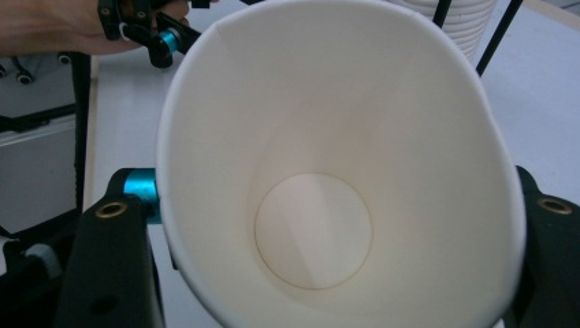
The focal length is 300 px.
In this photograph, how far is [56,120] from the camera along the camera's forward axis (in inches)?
53.38

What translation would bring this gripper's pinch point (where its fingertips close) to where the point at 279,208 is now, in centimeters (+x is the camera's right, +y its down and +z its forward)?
(-1.3, 1.2, 1.1)

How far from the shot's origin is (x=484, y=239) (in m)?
0.068

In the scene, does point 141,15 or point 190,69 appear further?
point 141,15

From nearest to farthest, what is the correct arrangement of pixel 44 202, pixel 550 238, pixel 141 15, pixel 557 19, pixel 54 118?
pixel 550 238 → pixel 141 15 → pixel 557 19 → pixel 44 202 → pixel 54 118

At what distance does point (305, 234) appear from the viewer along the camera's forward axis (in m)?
0.121

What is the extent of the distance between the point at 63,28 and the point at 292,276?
32.0 cm

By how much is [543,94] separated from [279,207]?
0.913ft

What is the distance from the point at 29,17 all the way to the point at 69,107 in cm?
139.0

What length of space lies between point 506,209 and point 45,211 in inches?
52.57

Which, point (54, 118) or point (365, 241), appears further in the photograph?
point (54, 118)

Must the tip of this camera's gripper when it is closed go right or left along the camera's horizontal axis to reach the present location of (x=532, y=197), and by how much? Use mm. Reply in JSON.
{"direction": "right", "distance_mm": 49}

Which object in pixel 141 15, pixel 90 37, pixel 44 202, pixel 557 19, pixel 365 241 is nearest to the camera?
pixel 365 241

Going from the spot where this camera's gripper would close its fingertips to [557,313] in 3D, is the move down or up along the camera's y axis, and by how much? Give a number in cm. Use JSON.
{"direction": "down", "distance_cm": 1.8}

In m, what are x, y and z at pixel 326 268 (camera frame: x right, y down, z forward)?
(0.014, 0.041, 0.115)

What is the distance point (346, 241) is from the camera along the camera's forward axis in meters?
0.118

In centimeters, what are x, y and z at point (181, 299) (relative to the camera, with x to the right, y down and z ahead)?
(-6.6, 8.3, 18.0)

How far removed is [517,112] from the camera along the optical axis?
9.86 inches

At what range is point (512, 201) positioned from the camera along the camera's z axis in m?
0.066

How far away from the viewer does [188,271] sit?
0.201ft

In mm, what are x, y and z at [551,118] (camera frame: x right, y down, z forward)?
(216, -38, 243)

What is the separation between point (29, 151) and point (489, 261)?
1.642 metres

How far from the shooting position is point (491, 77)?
28.2 centimetres

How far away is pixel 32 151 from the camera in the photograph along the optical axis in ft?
4.078

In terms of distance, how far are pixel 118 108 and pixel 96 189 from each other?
0.102 meters

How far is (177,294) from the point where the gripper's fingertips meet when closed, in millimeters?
128

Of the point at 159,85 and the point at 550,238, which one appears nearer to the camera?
the point at 550,238
